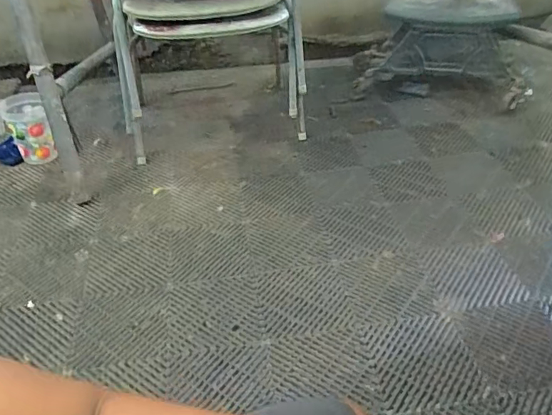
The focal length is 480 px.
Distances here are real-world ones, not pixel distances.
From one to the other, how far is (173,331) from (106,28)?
63.52 inches

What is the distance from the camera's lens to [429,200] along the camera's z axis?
137.6cm

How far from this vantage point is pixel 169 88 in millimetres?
1993

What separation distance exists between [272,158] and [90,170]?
0.578 m

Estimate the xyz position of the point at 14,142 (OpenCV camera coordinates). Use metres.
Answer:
(-0.824, -0.204, 1.541)

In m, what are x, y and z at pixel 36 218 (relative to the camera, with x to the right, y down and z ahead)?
(-0.682, 0.031, 1.384)

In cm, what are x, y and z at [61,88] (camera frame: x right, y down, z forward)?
(-60.0, -33.3, 136.9)

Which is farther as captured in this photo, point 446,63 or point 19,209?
point 446,63

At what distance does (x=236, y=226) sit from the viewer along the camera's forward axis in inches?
52.03

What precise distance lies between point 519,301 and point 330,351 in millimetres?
446

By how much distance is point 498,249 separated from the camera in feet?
3.975

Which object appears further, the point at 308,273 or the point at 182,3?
the point at 182,3

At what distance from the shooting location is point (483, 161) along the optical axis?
1.518m

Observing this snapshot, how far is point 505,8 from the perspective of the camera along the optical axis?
1632 millimetres

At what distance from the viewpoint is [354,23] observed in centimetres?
230.6

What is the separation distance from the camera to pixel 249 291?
44.60 inches

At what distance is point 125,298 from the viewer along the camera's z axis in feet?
3.680

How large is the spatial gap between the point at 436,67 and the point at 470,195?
2.010 ft

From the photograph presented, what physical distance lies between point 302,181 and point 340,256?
338mm

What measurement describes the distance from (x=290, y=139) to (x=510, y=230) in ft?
2.494

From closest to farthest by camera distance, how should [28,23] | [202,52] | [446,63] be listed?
[28,23] → [446,63] → [202,52]

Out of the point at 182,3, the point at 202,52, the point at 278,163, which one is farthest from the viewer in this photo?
the point at 202,52

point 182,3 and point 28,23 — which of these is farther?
point 182,3
